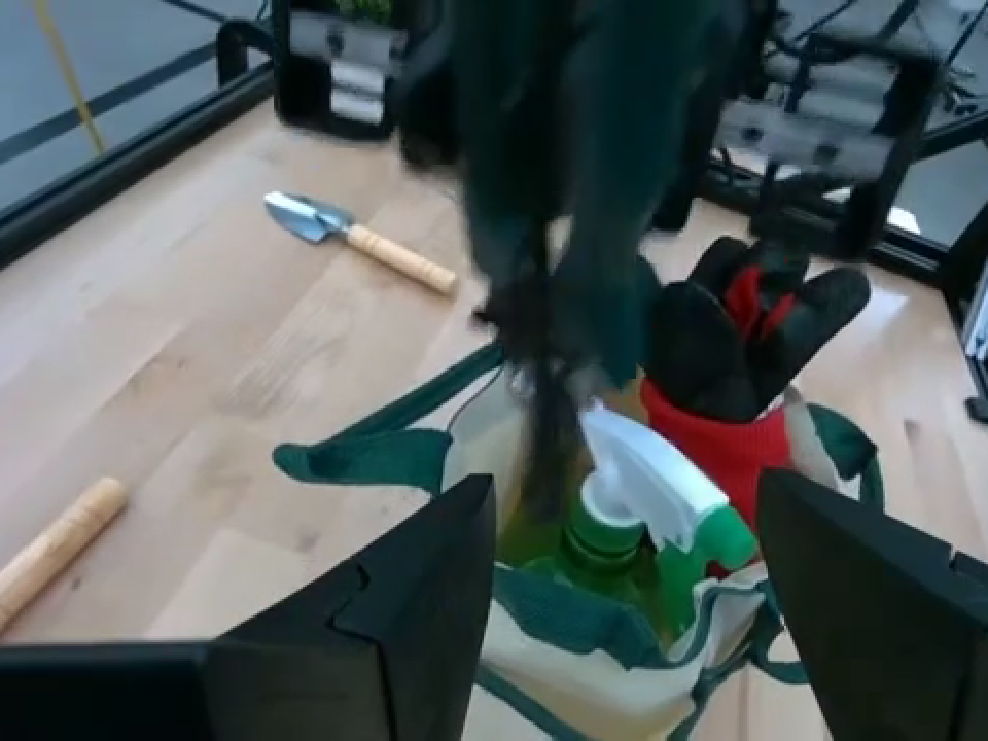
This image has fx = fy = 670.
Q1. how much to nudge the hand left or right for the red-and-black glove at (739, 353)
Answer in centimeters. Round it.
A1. right 6 cm

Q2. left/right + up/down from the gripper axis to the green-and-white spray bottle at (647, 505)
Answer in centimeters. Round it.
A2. right 2 cm, then down 6 cm

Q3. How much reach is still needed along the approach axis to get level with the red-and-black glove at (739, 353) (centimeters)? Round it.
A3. approximately 15 cm

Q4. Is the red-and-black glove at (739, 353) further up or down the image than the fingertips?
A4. up

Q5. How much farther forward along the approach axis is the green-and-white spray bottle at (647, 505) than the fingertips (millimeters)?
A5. approximately 104 mm

